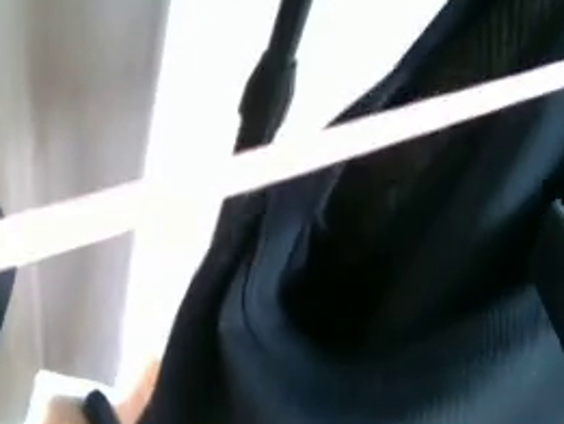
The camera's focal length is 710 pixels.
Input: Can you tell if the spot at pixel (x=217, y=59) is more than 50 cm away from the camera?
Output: yes
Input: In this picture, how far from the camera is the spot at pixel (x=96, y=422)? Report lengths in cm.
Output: About 110.9 cm.
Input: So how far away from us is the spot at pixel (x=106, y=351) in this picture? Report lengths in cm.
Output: The spot at pixel (x=106, y=351) sits about 105.3 cm away.
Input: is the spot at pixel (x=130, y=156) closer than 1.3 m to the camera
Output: yes
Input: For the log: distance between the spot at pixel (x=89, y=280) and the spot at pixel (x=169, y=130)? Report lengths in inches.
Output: 11.0 in
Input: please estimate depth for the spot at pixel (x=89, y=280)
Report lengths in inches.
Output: Roughly 36.3 in from the viewpoint.
